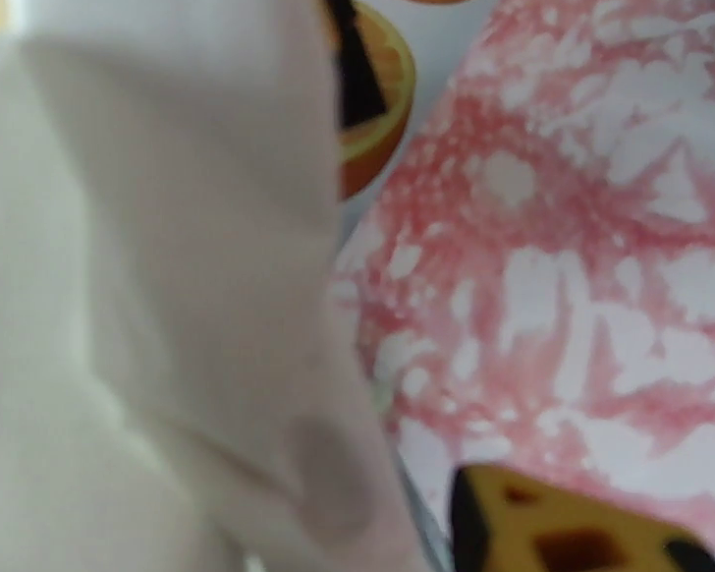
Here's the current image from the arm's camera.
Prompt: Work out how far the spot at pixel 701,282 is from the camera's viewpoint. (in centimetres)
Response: 31

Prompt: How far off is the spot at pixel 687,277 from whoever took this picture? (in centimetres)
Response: 32

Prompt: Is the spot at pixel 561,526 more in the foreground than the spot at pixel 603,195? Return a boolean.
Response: true

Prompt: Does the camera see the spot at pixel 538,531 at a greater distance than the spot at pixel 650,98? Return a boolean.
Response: false

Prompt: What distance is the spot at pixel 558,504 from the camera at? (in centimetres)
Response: 8

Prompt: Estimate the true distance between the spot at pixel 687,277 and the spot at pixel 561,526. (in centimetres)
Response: 29

